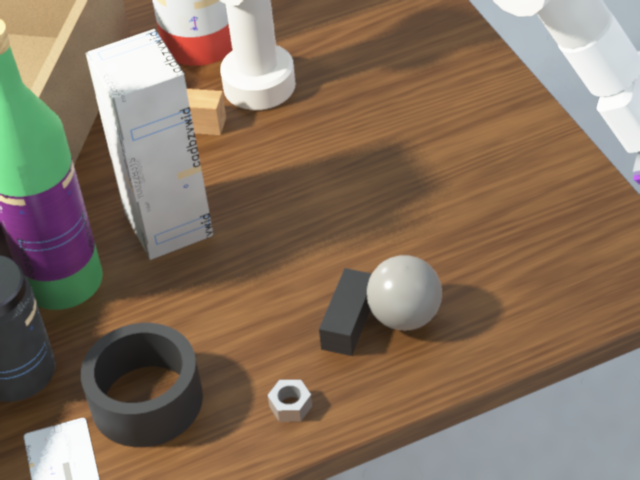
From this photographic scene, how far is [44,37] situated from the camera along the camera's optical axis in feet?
5.305

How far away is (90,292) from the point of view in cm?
134.6

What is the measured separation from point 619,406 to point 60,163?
4.050 ft

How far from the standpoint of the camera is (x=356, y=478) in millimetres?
2156

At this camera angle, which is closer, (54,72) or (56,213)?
(56,213)

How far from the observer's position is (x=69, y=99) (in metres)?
1.444

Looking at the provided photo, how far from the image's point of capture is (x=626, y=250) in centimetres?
134.1

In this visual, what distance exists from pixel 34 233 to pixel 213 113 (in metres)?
0.277

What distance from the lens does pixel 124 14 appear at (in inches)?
62.14

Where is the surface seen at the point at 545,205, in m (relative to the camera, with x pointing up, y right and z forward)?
(0.033, 0.217, 1.388)

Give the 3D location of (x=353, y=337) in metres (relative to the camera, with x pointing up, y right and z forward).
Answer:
(-0.086, 0.030, 1.271)

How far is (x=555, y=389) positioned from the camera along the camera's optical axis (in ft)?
7.355

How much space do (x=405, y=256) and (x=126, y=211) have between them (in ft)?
0.978

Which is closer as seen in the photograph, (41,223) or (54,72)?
(41,223)

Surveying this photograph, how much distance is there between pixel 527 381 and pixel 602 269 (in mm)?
144

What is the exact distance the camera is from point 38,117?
3.951ft

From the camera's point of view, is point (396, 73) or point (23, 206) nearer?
point (23, 206)
